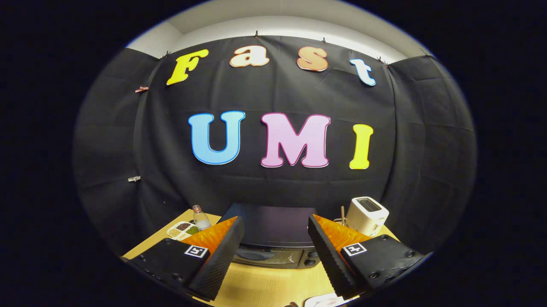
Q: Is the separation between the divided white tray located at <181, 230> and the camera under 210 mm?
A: Nope
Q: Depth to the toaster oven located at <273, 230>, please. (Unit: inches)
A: The toaster oven located at <273, 230> lies at roughly 13.7 in from the camera.
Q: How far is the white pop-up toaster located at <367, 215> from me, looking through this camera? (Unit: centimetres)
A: The white pop-up toaster located at <367, 215> appears at a camera distance of 44.2 cm.
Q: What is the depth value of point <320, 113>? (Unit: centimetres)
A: Relative to the camera, point <320, 113> sits at a depth of 71.6 cm.
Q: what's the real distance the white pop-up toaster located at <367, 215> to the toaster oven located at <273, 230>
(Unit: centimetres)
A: Measured in 3D, the distance from the white pop-up toaster located at <367, 215> to the toaster oven located at <273, 230> is 39.3 cm.
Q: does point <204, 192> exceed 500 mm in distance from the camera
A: Yep
